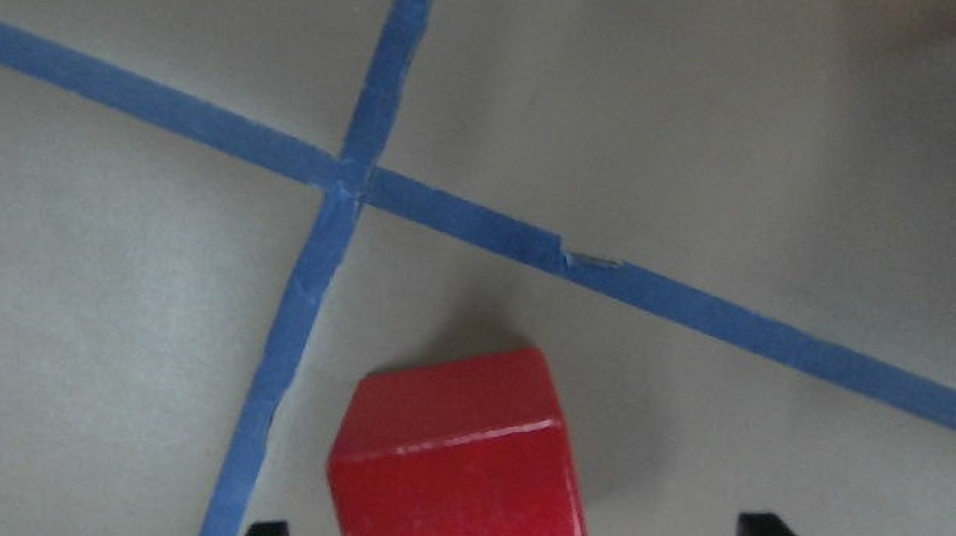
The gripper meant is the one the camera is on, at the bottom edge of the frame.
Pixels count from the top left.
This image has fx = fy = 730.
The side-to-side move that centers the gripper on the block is 1 centimetre left.
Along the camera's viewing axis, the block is 15 centimetres out.
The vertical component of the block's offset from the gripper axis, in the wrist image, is 1 centimetre up.
